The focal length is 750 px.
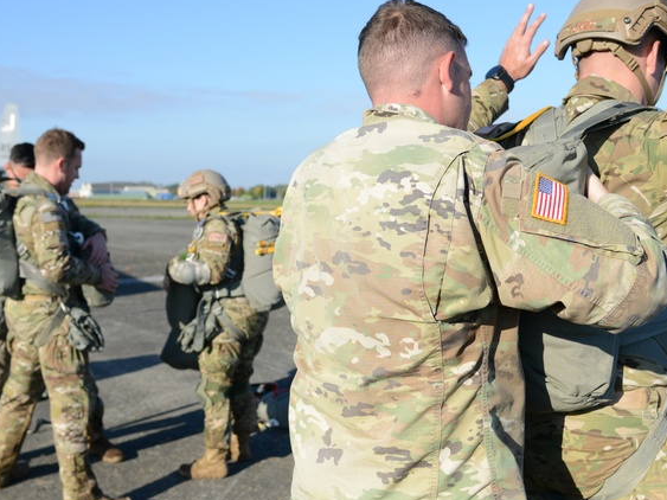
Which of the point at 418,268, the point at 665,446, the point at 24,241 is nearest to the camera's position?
the point at 418,268

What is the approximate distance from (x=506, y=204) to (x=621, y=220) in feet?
1.11

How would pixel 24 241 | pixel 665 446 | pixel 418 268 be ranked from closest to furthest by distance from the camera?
pixel 418 268
pixel 665 446
pixel 24 241

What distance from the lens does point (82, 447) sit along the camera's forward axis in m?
4.37

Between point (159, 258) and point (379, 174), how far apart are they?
57.6 feet

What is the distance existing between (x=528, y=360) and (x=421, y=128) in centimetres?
77

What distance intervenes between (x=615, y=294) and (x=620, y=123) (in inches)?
34.4

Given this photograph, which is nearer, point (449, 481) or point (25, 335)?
point (449, 481)

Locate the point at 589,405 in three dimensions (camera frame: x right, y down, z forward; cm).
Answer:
(75, 46, 221)

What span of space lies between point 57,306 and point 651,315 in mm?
3791

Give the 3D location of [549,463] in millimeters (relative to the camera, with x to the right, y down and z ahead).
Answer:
(685, 681, 2393)

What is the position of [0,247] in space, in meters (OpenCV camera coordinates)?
(-2.10, -0.02, 4.63)

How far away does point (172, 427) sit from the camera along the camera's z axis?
241 inches

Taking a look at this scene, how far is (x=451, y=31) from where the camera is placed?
200cm

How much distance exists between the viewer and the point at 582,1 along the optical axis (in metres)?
2.66

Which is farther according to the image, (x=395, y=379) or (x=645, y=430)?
(x=645, y=430)

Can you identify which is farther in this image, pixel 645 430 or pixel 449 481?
pixel 645 430

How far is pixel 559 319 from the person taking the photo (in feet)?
6.95

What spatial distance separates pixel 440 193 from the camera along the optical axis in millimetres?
1765

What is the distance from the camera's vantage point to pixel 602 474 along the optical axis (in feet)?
7.65

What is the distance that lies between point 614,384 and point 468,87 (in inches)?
38.6

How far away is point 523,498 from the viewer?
1912 mm

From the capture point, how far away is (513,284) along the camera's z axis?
178 cm
